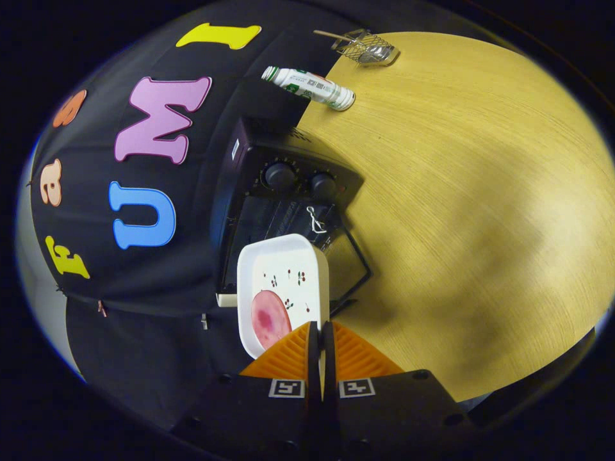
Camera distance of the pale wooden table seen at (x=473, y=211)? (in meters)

0.177

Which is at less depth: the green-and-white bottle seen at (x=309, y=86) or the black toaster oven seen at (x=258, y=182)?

black toaster oven

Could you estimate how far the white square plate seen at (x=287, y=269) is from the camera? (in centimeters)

19.4

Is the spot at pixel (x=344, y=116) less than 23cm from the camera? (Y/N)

N

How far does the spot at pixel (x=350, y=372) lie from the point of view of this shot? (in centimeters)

7.5

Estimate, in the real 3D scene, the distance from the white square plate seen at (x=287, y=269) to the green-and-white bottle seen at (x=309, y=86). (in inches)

14.6

